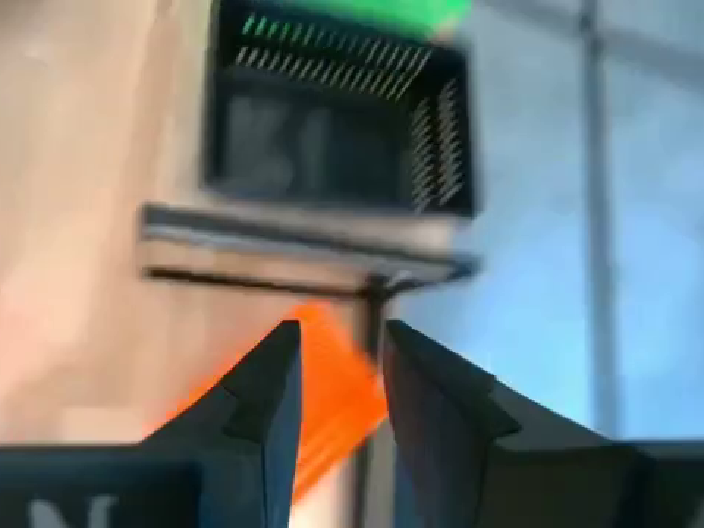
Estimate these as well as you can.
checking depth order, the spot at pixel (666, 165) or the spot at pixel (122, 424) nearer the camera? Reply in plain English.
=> Looks like the spot at pixel (122, 424).
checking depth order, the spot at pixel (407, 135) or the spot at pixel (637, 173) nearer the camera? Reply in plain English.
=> Looks like the spot at pixel (407, 135).
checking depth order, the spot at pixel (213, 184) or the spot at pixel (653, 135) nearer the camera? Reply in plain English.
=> Looks like the spot at pixel (213, 184).
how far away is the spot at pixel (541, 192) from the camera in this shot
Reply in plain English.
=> I'd estimate 1.6 meters.
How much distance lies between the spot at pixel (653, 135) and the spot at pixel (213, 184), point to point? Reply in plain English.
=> My estimate is 2.1 meters.
